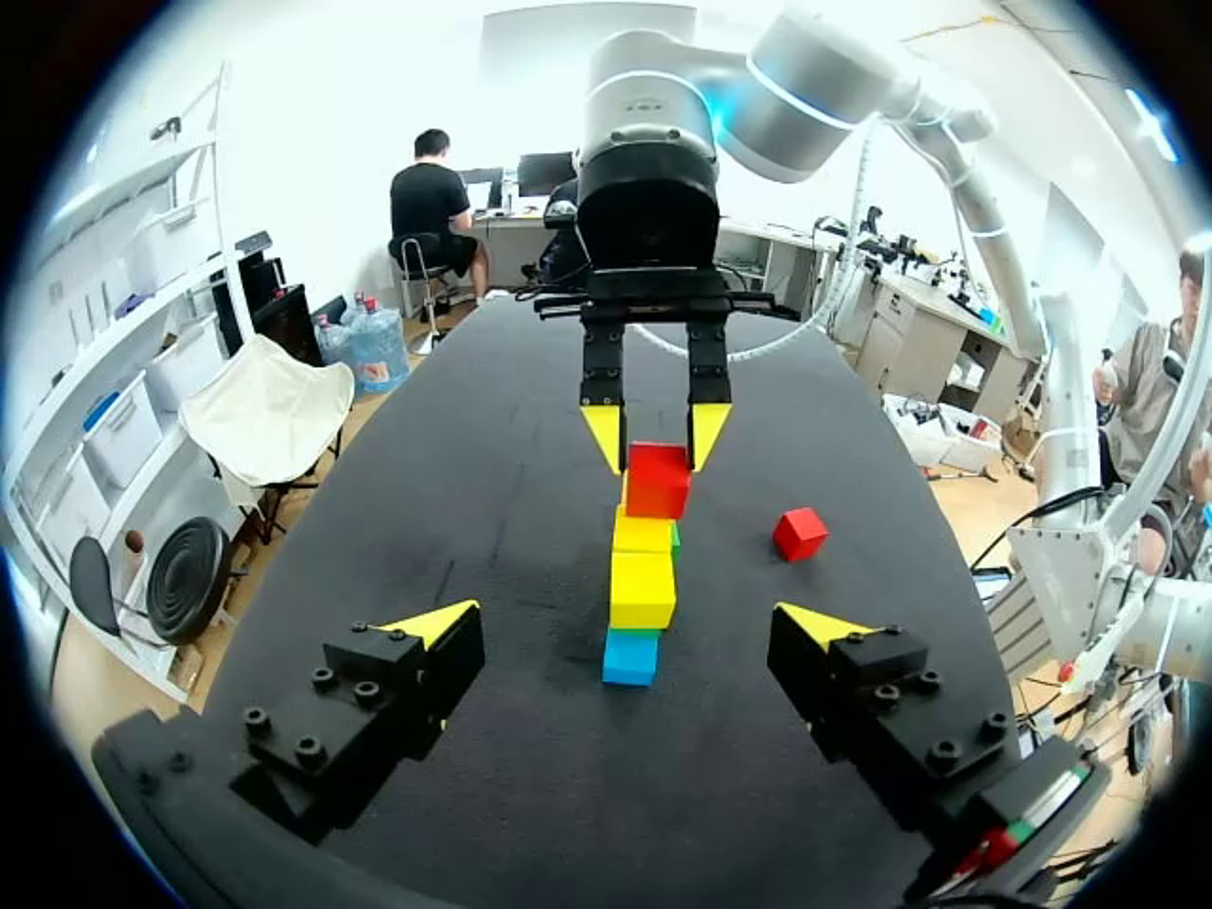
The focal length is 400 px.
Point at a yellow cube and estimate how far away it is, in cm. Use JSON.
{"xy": [641, 576], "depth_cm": 19.0}
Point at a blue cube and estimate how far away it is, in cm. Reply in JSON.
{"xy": [629, 661], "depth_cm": 21.0}
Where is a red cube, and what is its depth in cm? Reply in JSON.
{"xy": [802, 531], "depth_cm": 29.0}
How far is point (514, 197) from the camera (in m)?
2.283
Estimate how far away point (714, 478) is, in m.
0.376
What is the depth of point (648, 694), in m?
0.222
